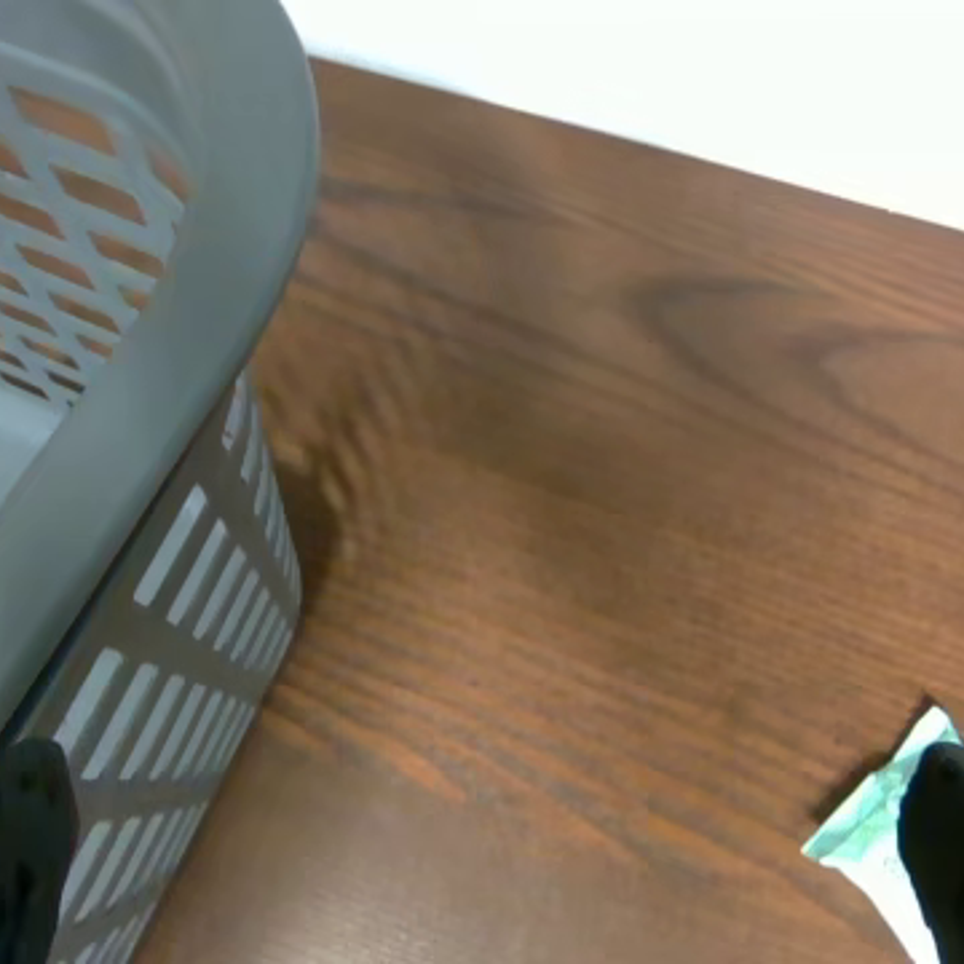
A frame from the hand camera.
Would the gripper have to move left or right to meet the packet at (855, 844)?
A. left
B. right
B
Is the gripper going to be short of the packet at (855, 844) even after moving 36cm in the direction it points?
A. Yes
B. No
B
